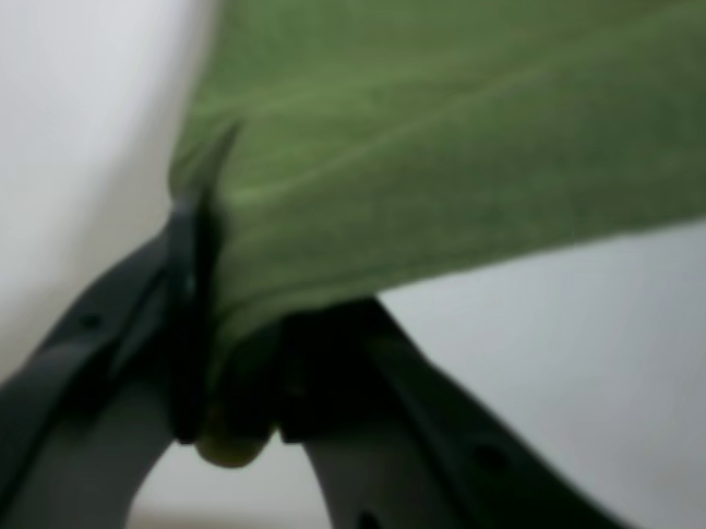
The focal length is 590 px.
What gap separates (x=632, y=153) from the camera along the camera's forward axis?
156mm

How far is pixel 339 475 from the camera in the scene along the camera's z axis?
0.09 meters

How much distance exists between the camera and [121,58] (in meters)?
0.23

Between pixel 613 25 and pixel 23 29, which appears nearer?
pixel 613 25

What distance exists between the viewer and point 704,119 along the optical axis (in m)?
0.15

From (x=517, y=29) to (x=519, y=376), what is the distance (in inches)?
3.71

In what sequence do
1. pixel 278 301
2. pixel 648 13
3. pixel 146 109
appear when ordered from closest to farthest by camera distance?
pixel 278 301 → pixel 648 13 → pixel 146 109

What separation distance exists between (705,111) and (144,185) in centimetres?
17.3

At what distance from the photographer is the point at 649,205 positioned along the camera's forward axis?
15.9cm

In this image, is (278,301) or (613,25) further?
(613,25)

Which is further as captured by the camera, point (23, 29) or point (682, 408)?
point (23, 29)

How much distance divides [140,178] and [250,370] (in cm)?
15.4

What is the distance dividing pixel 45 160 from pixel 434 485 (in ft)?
0.77

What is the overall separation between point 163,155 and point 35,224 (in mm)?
73

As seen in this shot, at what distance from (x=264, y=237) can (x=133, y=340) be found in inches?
1.15

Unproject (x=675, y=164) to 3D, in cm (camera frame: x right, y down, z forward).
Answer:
(7.4, -2.4, 15.6)

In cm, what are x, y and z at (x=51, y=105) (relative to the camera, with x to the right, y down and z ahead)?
(-13.0, -6.9, 23.7)

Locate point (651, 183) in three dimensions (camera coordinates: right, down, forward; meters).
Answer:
(0.069, -0.019, 0.158)

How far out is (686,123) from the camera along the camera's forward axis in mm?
154

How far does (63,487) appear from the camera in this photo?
6.3 centimetres

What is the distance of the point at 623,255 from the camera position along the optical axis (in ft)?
0.55

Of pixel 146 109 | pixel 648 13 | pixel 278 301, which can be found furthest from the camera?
pixel 146 109

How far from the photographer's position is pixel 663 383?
16.7 cm
